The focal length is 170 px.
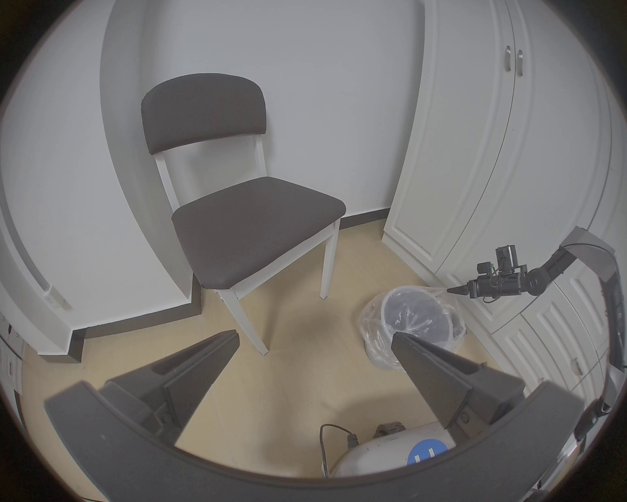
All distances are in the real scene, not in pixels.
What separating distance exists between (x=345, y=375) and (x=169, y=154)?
100.5 cm

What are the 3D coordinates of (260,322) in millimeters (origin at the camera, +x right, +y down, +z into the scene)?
(-210, 277, 624)

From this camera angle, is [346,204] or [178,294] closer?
[178,294]

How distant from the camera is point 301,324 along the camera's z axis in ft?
2.071

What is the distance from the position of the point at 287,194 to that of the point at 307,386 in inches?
23.60

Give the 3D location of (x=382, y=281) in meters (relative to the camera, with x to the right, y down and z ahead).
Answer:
(0.345, 0.145, 0.808)

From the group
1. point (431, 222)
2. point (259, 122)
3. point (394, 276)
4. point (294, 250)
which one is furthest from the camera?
point (394, 276)

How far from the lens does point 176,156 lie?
468 millimetres

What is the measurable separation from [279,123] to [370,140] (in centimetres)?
50.3

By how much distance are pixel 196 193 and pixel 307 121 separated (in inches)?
21.88

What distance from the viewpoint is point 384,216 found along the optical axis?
1.257 m

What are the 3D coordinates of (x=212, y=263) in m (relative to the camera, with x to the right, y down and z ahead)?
(-0.168, 0.018, 0.258)

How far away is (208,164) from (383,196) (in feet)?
3.511

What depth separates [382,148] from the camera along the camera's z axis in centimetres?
85.4

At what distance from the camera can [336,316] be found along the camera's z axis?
660mm

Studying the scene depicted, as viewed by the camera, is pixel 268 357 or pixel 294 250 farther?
pixel 268 357

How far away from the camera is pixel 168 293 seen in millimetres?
498

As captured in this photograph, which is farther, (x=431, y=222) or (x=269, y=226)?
(x=431, y=222)

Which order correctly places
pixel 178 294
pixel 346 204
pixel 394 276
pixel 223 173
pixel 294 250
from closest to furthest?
1. pixel 294 250
2. pixel 178 294
3. pixel 223 173
4. pixel 394 276
5. pixel 346 204

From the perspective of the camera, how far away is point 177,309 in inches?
21.50

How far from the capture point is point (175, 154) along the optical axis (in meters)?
0.462

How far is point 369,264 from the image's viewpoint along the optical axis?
0.894m

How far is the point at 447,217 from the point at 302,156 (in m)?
0.700
